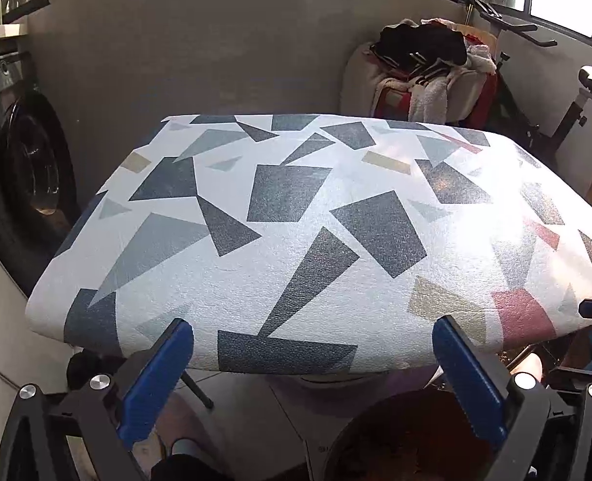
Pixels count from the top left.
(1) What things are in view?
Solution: A table with a geometric-patterned cover, a pile of clothes, a front-loading washing machine, part of an exercise bike, a window and two blue-padded gripper fingers are in view.
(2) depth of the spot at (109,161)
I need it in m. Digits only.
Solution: 1.086
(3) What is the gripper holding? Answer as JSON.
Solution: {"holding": null}
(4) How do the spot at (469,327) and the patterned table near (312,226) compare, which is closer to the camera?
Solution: spot at (469,327)
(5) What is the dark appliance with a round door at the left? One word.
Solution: Washer
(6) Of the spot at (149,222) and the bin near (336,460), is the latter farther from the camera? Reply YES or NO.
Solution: NO
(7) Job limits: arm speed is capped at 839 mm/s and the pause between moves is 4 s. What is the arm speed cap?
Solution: 839 mm/s
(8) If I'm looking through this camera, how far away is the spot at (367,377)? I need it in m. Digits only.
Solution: 0.666
